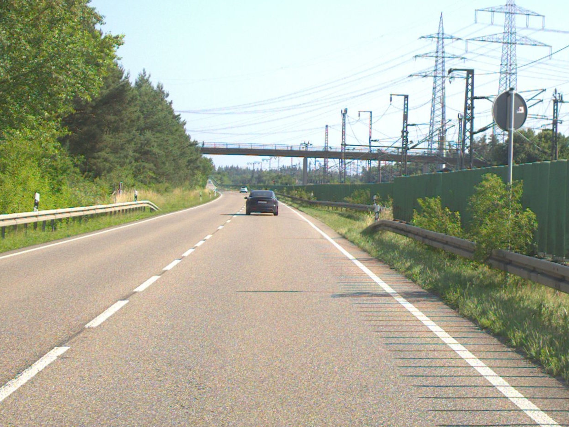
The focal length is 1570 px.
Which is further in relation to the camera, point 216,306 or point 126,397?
point 216,306

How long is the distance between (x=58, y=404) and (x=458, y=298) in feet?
36.9

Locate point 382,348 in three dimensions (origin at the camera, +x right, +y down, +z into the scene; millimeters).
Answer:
(942, 1287, 15137)

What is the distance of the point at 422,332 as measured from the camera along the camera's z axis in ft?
55.3

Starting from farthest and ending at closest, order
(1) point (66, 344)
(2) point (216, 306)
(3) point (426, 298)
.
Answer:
(3) point (426, 298)
(2) point (216, 306)
(1) point (66, 344)

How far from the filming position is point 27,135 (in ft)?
219

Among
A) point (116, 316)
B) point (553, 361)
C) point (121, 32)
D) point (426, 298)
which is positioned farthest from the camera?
point (121, 32)

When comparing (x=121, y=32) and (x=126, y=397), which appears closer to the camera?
(x=126, y=397)

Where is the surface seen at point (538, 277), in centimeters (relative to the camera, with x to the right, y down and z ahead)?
(323, 80, 1995)

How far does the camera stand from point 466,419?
34.7ft

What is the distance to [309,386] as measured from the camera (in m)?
12.0

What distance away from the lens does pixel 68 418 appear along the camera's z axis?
10338 millimetres

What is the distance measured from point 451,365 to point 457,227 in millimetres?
18499

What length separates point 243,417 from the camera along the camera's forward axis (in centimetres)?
1051

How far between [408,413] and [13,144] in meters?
51.7

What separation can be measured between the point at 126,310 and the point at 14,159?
40.6m

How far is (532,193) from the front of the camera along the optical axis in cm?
2225

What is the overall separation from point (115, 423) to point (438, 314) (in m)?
9.52

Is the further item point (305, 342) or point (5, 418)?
point (305, 342)

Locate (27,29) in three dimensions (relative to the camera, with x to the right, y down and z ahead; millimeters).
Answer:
(-11082, -7893, 67884)

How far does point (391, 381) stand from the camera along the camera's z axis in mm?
12623

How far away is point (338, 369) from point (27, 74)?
2117 inches

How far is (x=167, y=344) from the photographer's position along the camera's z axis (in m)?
15.2
